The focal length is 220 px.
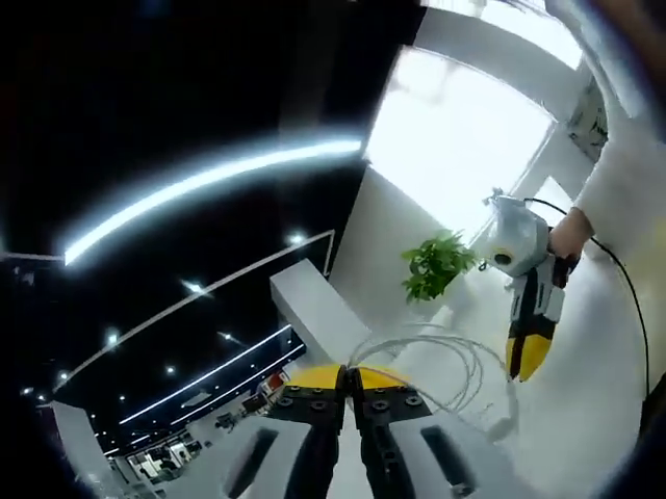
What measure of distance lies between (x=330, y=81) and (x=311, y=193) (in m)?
1.44

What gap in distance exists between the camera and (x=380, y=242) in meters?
3.03

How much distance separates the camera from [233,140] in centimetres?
155.7

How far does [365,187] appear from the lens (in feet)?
9.12

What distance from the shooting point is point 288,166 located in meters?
2.20

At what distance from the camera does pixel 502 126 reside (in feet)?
4.10

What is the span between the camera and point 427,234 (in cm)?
238.8

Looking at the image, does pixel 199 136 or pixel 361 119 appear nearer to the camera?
pixel 199 136

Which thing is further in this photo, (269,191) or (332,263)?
(332,263)

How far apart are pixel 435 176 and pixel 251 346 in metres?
4.78

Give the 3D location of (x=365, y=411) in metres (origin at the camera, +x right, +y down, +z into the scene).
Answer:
(0.008, 0.054, 0.067)

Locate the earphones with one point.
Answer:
(450, 350)

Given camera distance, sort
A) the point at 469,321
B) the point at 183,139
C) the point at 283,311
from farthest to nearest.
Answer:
the point at 283,311 > the point at 183,139 > the point at 469,321

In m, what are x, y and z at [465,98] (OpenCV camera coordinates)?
(1.099, -1.492, 1.340)

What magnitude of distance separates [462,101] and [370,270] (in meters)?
2.69

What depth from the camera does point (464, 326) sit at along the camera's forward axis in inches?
23.69

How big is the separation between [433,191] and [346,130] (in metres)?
1.21

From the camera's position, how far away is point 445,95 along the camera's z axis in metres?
1.45
